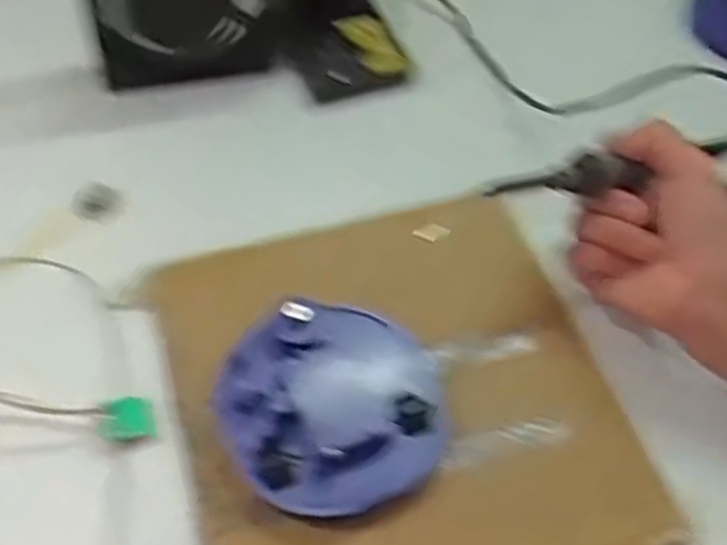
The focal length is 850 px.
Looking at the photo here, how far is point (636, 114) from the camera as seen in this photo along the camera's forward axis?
0.507m

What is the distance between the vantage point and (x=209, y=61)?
1.807 ft

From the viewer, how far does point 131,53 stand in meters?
0.554

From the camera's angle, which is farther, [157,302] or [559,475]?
[157,302]

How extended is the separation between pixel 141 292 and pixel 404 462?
17.6 cm

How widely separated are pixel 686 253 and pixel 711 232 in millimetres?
18

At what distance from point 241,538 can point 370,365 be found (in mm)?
102

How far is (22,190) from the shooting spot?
0.524 metres

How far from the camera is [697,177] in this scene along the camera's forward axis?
0.445 meters

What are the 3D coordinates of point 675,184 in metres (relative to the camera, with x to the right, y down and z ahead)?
(0.159, -0.045, 0.440)

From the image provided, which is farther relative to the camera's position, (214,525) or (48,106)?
(48,106)

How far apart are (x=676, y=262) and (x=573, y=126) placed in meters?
0.132

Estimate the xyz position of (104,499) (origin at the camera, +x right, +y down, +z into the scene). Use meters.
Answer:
(-0.122, 0.107, 0.399)

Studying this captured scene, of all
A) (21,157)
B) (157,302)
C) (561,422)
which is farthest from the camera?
(21,157)

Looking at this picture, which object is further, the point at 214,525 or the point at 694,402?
the point at 694,402

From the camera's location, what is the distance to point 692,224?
434mm

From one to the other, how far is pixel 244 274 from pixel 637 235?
214 millimetres

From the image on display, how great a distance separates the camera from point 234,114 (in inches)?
21.70

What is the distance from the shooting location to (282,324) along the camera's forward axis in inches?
16.56

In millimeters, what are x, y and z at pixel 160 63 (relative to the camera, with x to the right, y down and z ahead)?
(-132, -136, 554)

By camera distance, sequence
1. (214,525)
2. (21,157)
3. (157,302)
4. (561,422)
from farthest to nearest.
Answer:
(21,157), (157,302), (561,422), (214,525)

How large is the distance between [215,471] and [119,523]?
5.0 centimetres

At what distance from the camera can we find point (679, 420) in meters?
0.445
